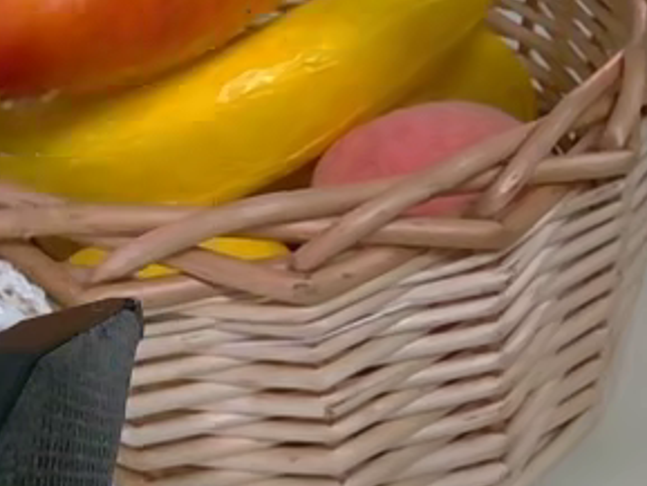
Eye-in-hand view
1. Which one is farther, camera-wise: the spot at pixel 455,363 or the spot at pixel 61,339?
Farther: the spot at pixel 455,363
2. Need depth of the spot at pixel 298,361 from the camera. Roughly is fine.
Approximately 15 centimeters.
3. Please tell me the depth of the spot at pixel 457,133 as seen from the camera. Roughly is fine.
Around 21 centimeters.
4. Say the depth of the spot at pixel 455,144. Roughly is fine.
About 20 centimeters from the camera.
5. What is the Euclidean distance between the spot at pixel 61,339 and the spot at pixel 542,366? Roughly is fine.
Around 13 centimeters.
6. Depth to the spot at pixel 195,406, please. Roughly is fine.
Around 16 centimeters.
